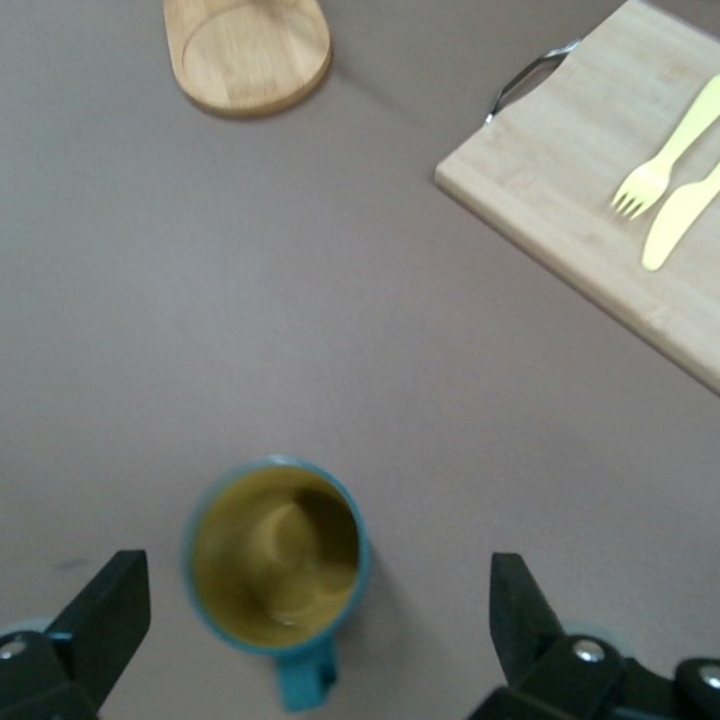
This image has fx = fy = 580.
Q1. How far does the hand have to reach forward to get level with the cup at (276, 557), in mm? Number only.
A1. 176

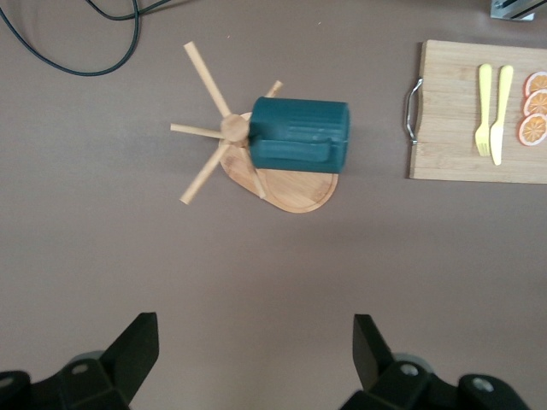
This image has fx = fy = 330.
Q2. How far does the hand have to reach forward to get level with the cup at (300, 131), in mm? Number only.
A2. 186

